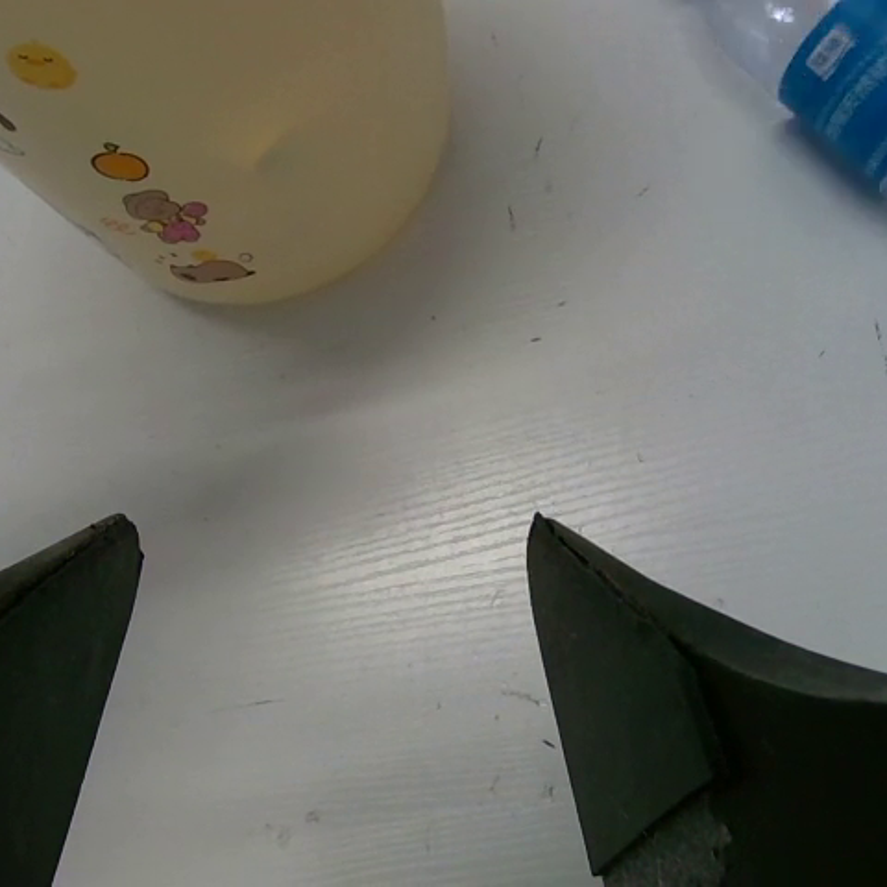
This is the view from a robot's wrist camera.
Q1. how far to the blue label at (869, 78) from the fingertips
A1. Around 299 mm, I'd say.

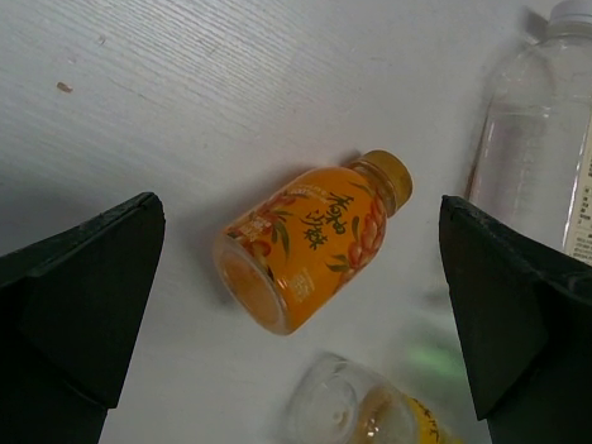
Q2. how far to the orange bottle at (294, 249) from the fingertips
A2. Around 92 mm, I'd say.

